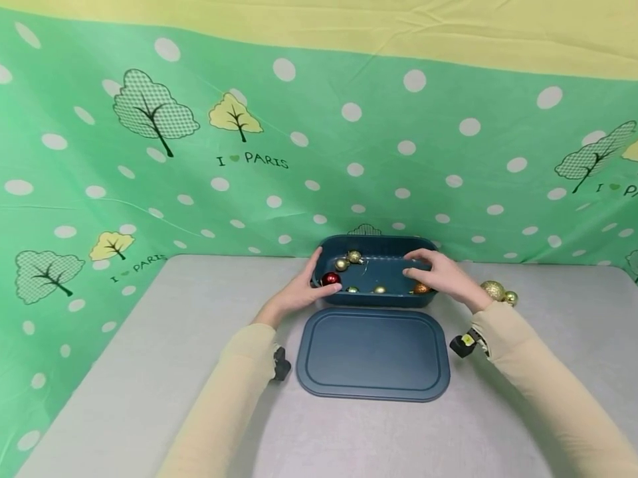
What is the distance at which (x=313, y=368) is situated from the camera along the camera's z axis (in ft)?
1.639

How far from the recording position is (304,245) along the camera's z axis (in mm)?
675

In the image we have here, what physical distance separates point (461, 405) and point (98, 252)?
0.701 metres

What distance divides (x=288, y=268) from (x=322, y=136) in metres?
0.335

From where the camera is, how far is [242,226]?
62.2cm

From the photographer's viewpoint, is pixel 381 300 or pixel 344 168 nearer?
pixel 344 168

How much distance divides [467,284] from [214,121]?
0.455 m

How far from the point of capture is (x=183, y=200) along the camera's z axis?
0.591 metres

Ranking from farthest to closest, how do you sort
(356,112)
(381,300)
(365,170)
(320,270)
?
(320,270) > (381,300) > (365,170) > (356,112)

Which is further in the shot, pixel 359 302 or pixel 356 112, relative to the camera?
pixel 359 302

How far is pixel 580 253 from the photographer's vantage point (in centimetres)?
56.8

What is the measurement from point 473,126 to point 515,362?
332 mm

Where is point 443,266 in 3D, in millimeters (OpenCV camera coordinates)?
(189, 46, 450)

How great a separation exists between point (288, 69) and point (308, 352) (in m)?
0.458

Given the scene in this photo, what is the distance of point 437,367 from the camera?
473mm

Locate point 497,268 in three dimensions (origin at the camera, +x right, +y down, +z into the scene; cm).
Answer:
(38.5, 7.0, 62.4)

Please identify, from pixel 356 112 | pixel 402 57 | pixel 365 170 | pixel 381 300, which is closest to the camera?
pixel 402 57

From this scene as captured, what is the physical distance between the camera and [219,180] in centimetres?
53.7

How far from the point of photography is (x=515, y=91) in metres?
0.330

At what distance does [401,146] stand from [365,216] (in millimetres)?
191

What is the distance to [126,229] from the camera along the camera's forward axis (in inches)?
26.45

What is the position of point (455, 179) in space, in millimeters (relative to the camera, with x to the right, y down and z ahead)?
(212, -102, 456)

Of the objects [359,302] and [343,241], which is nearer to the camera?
[359,302]
